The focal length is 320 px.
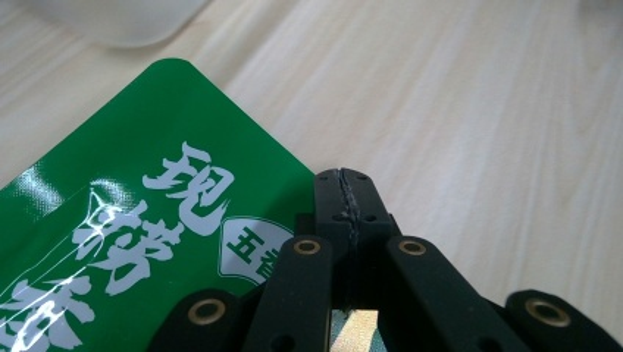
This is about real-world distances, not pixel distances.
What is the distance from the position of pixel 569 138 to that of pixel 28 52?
0.228 meters

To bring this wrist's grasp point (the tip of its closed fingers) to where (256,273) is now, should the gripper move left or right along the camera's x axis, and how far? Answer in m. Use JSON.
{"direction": "left", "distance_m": 0.025}

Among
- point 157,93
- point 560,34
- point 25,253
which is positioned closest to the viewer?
point 25,253

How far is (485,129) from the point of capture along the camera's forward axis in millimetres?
141

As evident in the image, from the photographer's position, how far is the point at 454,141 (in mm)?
136

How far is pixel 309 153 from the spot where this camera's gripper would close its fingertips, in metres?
0.021

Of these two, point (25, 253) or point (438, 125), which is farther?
point (438, 125)

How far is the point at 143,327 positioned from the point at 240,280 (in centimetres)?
2.5

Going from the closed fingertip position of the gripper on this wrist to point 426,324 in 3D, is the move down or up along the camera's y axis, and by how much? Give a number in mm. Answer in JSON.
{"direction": "down", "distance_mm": 17}

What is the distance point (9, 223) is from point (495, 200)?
0.158 m

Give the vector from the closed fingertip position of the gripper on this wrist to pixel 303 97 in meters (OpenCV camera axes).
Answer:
(-0.013, -0.040, 0.016)

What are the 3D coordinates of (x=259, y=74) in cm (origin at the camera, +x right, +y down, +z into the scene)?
(-2.1, -4.2, 13.0)

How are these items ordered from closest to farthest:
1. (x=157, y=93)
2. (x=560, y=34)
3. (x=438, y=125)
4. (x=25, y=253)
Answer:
1. (x=25, y=253)
2. (x=157, y=93)
3. (x=438, y=125)
4. (x=560, y=34)

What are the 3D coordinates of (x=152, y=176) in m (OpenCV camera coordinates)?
(-0.044, 0.000, 0.088)

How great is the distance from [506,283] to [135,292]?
123mm

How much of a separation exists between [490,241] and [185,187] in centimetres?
11.2

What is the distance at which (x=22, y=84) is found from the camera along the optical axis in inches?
4.34

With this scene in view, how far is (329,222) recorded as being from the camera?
0.077m

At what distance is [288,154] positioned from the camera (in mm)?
119

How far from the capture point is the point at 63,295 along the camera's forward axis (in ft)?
0.247

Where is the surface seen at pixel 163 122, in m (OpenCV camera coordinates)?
(-0.047, -0.017, 0.101)

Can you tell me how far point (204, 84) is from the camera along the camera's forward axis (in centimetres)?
12.2

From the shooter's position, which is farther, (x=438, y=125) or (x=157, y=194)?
(x=438, y=125)

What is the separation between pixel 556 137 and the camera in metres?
0.148

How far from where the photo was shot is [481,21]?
0.544ft

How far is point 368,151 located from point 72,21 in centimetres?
12.3
